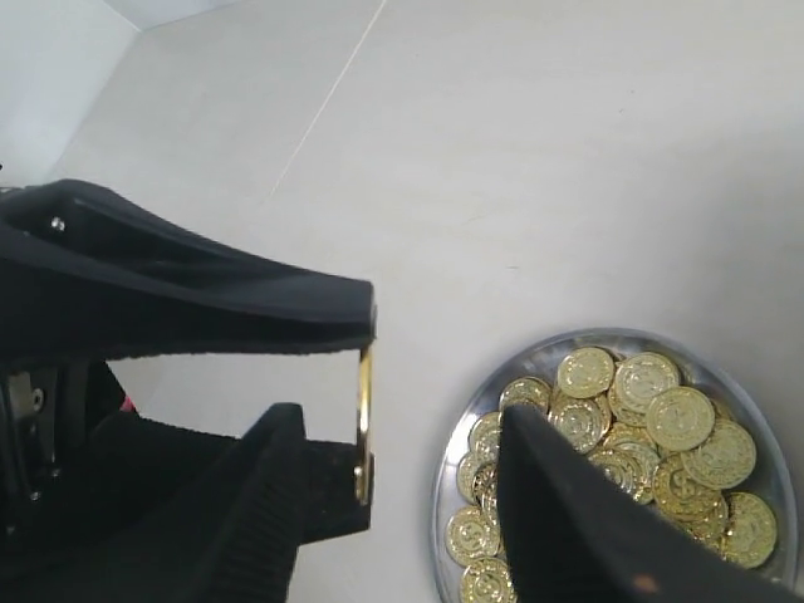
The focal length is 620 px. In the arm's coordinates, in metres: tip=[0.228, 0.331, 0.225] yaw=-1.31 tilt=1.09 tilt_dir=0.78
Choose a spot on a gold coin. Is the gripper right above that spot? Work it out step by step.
Gold coin: at (680, 415)
Spot straight below the gripper: (765, 558)
Gap right in the image ≈ -0.023 m
Gap up in the image ≈ 0.069 m
Image right, in the arm's axes = (cos(yaw), sin(yaw)) = (cos(-1.31), sin(-1.31)) = (0.258, -0.966)
Image up, in the arm's axes = (-sin(yaw), cos(yaw)) = (0.966, 0.258)
Move = gap right × image right + gap up × image up = -0.023 × (0.258, -0.966) + 0.069 × (0.966, 0.258) = (0.061, 0.040) m
Goal = tip + move = (0.228, 0.331) + (0.061, 0.040) = (0.289, 0.371) m
Length of the move = √(0.061² + 0.040²) = 0.073 m
Lined up (within 0.02 m)? 0.073 ≥ 0.02, so no
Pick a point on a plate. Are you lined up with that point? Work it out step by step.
Plate: at (537, 361)
Spot straight below the gripper: (765, 558)
Gap right in the image ≈ -0.103 m
Gap up in the image ≈ 0.122 m
Image right, in the arm's axes = (cos(yaw), sin(yaw)) = (cos(-1.31), sin(-1.31)) = (0.258, -0.966)
Image up, in the arm's axes = (-sin(yaw), cos(yaw)) = (0.966, 0.258)
Move = gap right × image right + gap up × image up = -0.103 × (0.258, -0.966) + 0.122 × (0.966, 0.258) = (0.091, 0.131) m
Goal = tip + move = (0.228, 0.331) + (0.091, 0.131) = (0.319, 0.462) m
Length of the move = √(0.091² + 0.131²) = 0.160 m
Lined up (within 0.02 m)? 0.160 ≥ 0.02, so no
